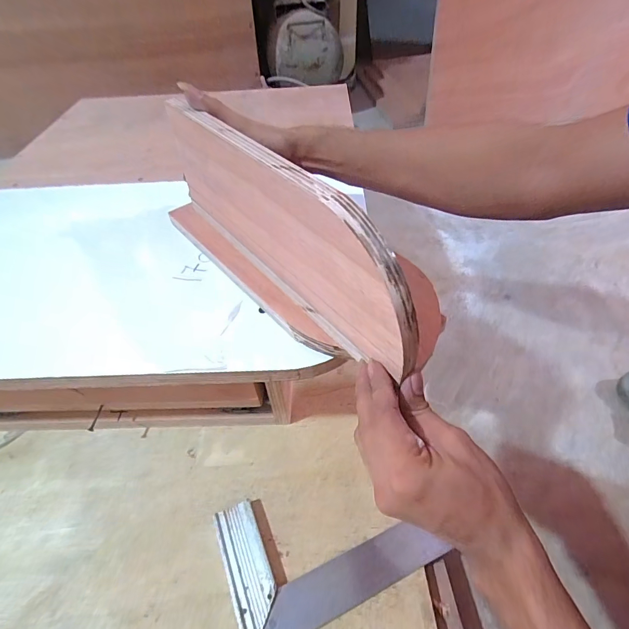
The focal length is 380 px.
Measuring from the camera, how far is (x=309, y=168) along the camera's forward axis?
1.407 feet

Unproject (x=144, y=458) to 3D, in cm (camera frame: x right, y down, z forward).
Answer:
(-22.1, 18.7, 49.3)

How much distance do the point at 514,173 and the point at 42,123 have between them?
1.452 metres

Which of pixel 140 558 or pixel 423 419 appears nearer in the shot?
pixel 423 419

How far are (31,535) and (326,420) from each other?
14.46 inches

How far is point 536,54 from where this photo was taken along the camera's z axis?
1.083 m

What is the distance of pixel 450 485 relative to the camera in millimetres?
238

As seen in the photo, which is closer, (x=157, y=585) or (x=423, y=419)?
(x=423, y=419)

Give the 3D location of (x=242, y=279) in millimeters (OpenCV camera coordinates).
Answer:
(-78, -37, 412)

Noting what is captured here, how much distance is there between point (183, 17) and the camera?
3.373 ft

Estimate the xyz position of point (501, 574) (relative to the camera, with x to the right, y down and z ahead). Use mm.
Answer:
(115, 160, 234)

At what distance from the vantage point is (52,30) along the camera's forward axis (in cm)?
102.6

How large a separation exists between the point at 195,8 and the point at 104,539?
1224mm

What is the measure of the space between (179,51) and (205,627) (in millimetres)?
1322

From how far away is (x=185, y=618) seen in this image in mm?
379

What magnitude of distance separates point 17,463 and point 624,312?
38.48 inches

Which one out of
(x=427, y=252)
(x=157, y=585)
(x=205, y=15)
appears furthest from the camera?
(x=205, y=15)

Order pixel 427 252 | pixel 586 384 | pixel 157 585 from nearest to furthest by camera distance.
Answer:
pixel 157 585 < pixel 586 384 < pixel 427 252

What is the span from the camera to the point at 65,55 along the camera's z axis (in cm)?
107.3

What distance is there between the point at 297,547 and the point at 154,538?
0.164m

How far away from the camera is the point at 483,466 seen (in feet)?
0.830

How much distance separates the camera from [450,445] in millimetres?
257

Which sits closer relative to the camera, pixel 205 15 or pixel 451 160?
pixel 451 160
